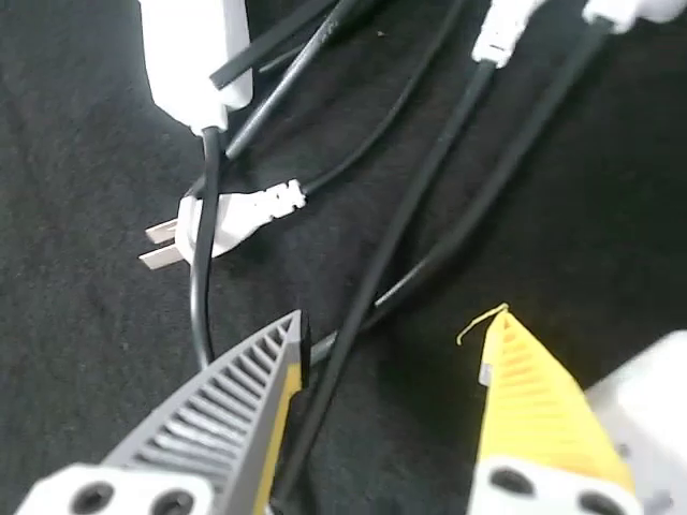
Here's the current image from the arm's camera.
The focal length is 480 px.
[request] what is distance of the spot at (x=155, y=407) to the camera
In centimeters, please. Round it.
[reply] 17 cm
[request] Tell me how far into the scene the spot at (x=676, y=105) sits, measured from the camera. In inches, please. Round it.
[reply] 5 in
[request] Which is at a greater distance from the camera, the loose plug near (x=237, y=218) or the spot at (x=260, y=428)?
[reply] The loose plug near (x=237, y=218)
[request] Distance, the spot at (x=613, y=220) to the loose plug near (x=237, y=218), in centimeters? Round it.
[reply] 11 cm
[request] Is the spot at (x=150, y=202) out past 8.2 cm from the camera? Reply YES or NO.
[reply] YES
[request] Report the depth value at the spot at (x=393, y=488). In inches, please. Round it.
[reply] 5 in
